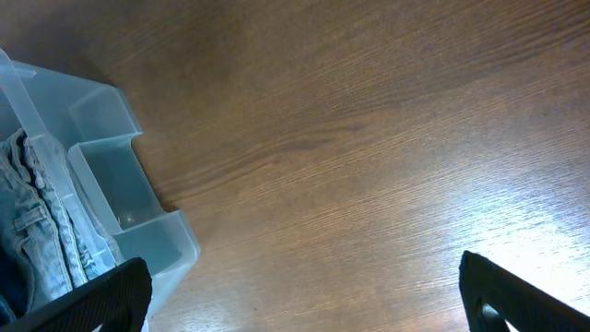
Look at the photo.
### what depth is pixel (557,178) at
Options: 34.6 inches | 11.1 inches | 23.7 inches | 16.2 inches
11.1 inches

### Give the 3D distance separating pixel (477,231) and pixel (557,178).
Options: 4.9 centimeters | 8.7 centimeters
8.7 centimeters

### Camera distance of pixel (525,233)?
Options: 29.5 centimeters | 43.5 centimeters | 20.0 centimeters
29.5 centimeters

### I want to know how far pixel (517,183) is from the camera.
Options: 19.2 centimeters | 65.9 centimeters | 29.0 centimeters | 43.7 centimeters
29.0 centimeters

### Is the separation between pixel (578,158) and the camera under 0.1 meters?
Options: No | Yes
No

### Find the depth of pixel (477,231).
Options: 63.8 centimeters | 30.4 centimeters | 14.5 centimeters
30.4 centimeters

